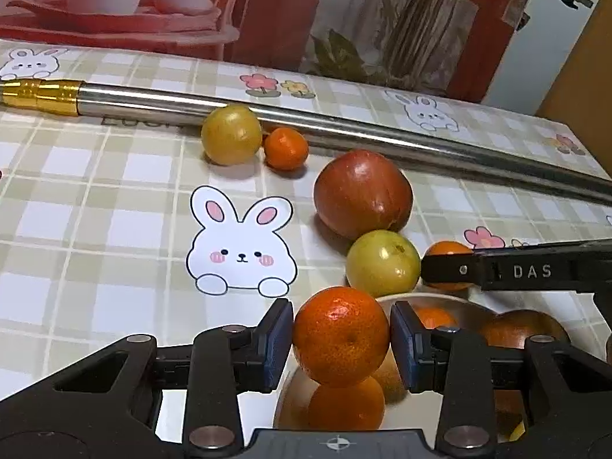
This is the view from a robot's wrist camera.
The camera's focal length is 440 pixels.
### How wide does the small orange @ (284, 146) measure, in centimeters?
3.5 centimeters

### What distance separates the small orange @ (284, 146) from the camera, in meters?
0.336 meters

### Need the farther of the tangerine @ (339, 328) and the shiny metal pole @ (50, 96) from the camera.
The shiny metal pole

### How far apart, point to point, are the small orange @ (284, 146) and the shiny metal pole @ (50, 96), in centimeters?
20.9 centimeters

